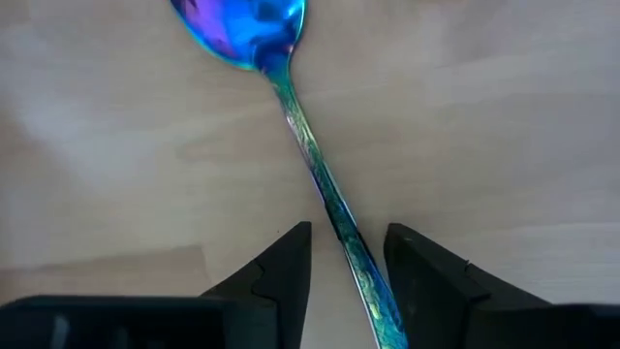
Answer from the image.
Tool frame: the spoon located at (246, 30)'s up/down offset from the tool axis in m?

Up: 0.065 m

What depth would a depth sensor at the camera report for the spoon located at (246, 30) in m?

Approximately 0.098 m

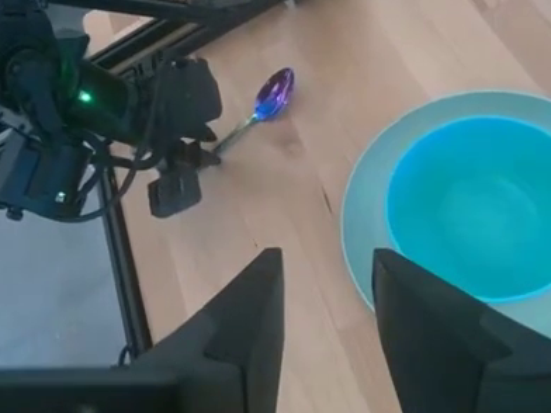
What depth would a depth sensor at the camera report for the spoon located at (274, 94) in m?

Approximately 0.523 m

